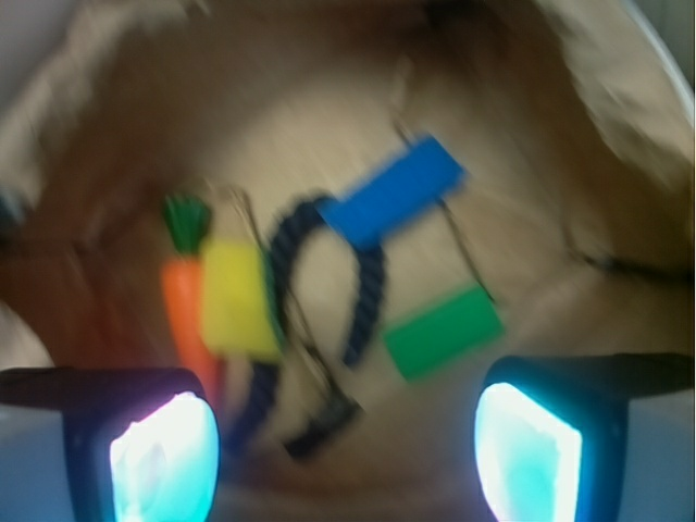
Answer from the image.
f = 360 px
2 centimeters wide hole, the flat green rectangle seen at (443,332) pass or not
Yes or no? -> No.
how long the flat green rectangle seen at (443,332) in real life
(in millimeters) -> My estimate is 62 millimeters.
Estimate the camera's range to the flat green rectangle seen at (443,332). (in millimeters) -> Depth: 195 millimeters.
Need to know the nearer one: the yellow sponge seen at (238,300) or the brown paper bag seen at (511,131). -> Pretty sure it's the yellow sponge.
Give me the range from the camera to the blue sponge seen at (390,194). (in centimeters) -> Roughly 17.3 centimeters from the viewpoint.
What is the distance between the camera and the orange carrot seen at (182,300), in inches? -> 7.3 inches or so.
